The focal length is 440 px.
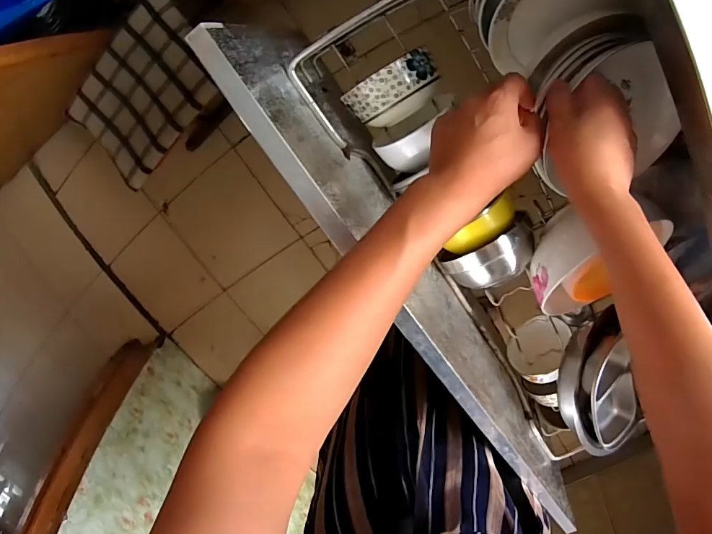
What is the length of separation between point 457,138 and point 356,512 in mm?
366

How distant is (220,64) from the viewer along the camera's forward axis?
29.6 centimetres

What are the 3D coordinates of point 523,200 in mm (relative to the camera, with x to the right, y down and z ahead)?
(197, -83, 500)

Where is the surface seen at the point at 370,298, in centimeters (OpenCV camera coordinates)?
(0.9, 2.0, 27.9)

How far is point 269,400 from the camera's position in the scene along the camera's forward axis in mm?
247

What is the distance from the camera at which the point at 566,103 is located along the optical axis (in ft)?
1.007

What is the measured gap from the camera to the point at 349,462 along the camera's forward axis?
0.468 meters

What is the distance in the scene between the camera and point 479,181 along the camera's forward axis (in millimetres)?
299

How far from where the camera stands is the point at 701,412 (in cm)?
17.8

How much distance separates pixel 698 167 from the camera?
25.6 centimetres

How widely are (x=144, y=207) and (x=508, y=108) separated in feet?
3.580

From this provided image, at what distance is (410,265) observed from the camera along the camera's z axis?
0.949ft

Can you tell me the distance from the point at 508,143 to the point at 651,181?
0.271 metres

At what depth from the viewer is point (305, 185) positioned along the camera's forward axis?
0.332m

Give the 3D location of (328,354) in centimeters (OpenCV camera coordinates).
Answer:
(-1.7, 5.2, 26.5)
